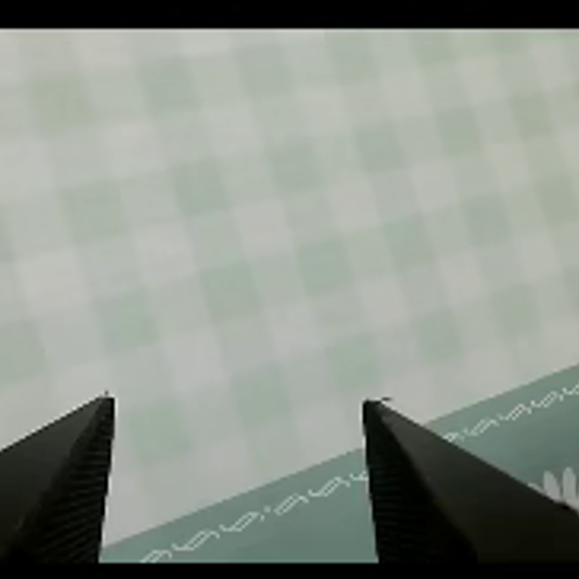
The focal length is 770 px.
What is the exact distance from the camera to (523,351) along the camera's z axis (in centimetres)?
62.7

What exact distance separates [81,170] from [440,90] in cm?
30.3

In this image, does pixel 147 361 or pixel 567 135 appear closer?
pixel 147 361

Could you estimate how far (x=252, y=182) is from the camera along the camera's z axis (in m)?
0.558

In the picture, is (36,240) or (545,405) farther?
(545,405)

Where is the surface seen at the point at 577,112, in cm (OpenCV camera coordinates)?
(25.2, -15.5, 69.0)

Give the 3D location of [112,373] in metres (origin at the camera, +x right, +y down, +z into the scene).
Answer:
(-0.116, 0.055, 0.495)

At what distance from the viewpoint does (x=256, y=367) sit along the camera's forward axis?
534mm

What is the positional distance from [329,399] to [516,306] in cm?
18.6

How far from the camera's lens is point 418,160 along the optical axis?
617mm

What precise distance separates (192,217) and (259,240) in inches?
2.02

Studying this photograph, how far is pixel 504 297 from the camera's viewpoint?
628 mm

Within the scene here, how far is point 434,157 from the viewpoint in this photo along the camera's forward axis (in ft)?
2.044

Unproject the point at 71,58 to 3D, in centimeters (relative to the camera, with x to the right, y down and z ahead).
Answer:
(-14.9, -15.8, 52.0)

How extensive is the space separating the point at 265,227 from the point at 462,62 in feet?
0.775

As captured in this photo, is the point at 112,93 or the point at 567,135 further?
the point at 567,135

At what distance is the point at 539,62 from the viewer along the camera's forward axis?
2.236 feet

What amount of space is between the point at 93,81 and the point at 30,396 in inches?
8.62

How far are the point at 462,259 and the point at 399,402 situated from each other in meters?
0.130

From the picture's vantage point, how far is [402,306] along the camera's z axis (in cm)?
58.9

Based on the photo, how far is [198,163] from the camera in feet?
1.784
